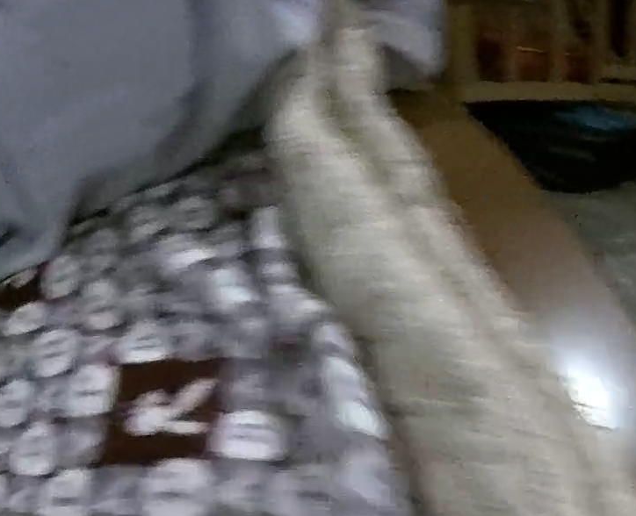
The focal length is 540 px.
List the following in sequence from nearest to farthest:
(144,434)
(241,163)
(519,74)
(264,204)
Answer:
1. (144,434)
2. (264,204)
3. (241,163)
4. (519,74)

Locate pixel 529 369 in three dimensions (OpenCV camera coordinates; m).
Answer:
(0.065, 0.030, 0.154)

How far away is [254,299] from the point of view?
217 mm

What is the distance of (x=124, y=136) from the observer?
257 mm

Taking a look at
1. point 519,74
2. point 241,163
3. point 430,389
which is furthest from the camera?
point 519,74

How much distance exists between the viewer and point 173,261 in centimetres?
24.1

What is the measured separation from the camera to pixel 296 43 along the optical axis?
0.808ft

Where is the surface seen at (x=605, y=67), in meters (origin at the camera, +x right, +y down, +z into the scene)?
(0.547, -0.400, 0.894)

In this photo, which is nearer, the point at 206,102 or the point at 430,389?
the point at 430,389

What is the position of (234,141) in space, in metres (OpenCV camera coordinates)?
(-0.045, -0.068, 0.306)

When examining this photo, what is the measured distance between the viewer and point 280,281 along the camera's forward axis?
0.703 ft

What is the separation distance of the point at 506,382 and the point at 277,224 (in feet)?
0.413

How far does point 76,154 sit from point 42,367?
109 mm

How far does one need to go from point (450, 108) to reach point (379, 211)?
191 millimetres

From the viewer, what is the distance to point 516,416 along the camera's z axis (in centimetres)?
13.3

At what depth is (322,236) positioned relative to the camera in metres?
0.205

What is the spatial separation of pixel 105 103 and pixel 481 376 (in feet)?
0.696

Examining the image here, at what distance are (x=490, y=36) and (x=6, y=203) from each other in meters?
0.853

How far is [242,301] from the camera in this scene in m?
0.218

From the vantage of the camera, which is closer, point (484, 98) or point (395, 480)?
point (395, 480)

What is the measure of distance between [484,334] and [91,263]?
0.706 ft

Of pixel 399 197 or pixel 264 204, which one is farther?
pixel 264 204

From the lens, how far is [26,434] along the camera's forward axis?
20.5 centimetres
